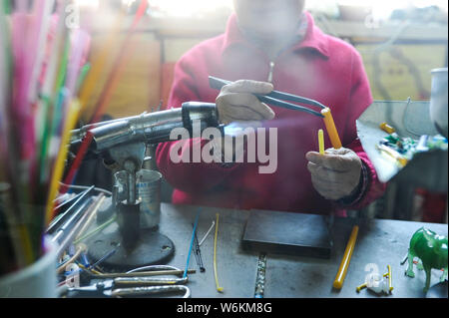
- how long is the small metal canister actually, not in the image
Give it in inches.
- 4.4 inches
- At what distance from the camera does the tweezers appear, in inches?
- 42.7 inches
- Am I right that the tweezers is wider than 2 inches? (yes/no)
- no
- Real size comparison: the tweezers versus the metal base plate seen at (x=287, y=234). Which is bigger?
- the tweezers
